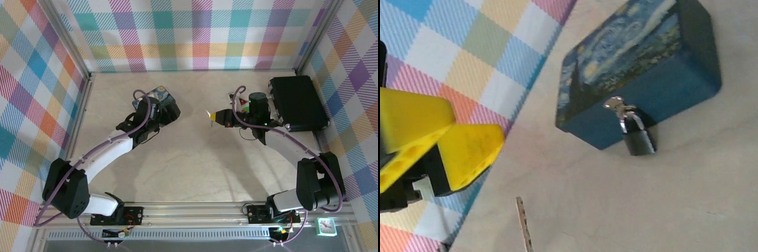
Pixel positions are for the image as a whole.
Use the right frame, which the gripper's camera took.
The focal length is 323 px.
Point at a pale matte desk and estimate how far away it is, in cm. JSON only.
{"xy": [693, 224], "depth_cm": 28.3}
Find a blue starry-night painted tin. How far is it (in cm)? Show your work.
Position in the image: (636, 55)
Opposite edges: (569, 132), (710, 14)
Span in pixels = √((710 − 569)² + (132 − 14)²) = 184 px
Real span ≈ 20.0 cm
Distance = focal length × real span / span in pixels = 323 × 20.0 / 184 = 35.1 cm
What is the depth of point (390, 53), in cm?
65.3
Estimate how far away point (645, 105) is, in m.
0.339
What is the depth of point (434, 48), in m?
0.684
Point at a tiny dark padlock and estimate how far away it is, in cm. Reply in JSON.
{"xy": [640, 138], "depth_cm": 34.7}
